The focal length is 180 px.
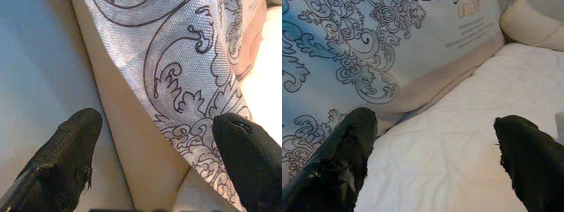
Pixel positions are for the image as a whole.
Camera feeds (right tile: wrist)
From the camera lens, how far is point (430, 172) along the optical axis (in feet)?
1.080

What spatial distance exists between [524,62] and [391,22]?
2.055 feet

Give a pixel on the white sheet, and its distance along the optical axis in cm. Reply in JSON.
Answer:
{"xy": [457, 145], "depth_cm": 38.4}

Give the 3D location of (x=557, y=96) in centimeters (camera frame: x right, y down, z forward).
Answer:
(41.4, -3.1, 55.7)

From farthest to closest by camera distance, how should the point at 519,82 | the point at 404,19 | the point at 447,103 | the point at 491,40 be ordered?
1. the point at 491,40
2. the point at 519,82
3. the point at 447,103
4. the point at 404,19

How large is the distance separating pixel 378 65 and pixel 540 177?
0.343 meters

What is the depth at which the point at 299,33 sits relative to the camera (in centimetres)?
24.3

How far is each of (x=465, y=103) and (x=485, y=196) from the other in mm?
266

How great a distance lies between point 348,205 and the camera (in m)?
0.066

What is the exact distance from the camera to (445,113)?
47.3 centimetres

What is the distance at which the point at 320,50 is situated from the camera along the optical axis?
26.8 cm

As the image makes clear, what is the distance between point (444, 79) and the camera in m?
0.577

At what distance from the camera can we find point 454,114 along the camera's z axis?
0.469 m

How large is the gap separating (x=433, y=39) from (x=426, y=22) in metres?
0.051

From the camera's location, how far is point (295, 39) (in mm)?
243

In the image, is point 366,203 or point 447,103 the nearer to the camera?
point 366,203

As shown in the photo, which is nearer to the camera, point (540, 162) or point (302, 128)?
point (540, 162)

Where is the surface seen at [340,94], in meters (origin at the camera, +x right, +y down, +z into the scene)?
(-0.144, -0.019, 0.313)
